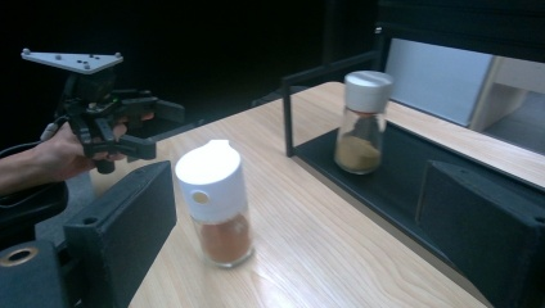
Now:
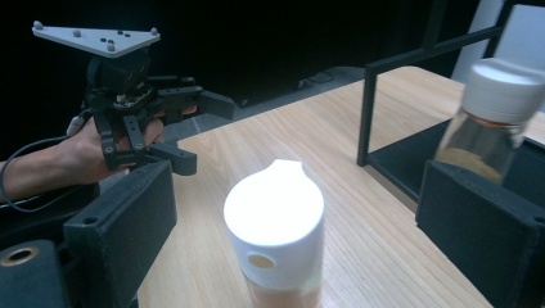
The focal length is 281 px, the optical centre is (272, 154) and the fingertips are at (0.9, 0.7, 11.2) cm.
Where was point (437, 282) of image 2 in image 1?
[336, 227]
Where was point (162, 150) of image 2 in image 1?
[128, 140]
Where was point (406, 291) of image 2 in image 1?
[316, 235]
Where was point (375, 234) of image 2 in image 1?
[297, 201]
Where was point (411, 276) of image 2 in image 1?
[320, 225]
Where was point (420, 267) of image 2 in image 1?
[326, 219]
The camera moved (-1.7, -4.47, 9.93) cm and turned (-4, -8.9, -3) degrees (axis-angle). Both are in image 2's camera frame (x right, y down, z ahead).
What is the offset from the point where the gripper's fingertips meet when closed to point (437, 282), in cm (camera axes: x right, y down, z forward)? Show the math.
In image 1: (336, 227)
Lens distortion: small
Corrected for the turn = (336, 227) rotated by (4, 8.9, 3) degrees = (379, 214)
Parallax in y = 214 - 282 = -68 px
Pixels from centre = 214 - 154 = 60 px
Depth = (focal length * move down - pixels from centre * move ahead) / parallax = (281 * (-4.47) - 60 * 9.93) / (-68) = (-1256.07 - 595.8) / (-68) = -1851.87 / (-68) = 27.2 cm
Right of the camera: about 16.2 cm
Down from the camera: about 12.7 cm
From the fingertips = (right, down, depth) - fingertips = (16.2, 12.7, 27.2) - (0.9, 0.7, 11.2) = (15.3, 12.0, 16.0) cm
Is that point where the fingertips would close? no
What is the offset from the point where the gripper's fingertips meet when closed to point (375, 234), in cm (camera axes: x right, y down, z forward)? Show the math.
In image 1: (297, 201)
Lens distortion: small
Corrected for the turn = (297, 201) rotated by (4, 8.9, 3) degrees = (339, 184)
Parallax in y = 184 - 234 = -50 px
Pixels from centre = 184 - 154 = 30 px
Depth = (focal length * move down - pixels from centre * move ahead) / parallax = (281 * (-4.47) - 30 * 9.93) / (-50) = (-1256.07 - 297.9) / (-50) = -1553.97 / (-50) = 31.1 cm
Right of the camera: about 11.6 cm
Down from the camera: about 9.0 cm
From the fingertips = (right, down, depth) - fingertips = (11.6, 9.0, 31.1) - (0.9, 0.7, 11.2) = (10.7, 8.3, 19.9) cm
Is that point where the fingertips would close? no
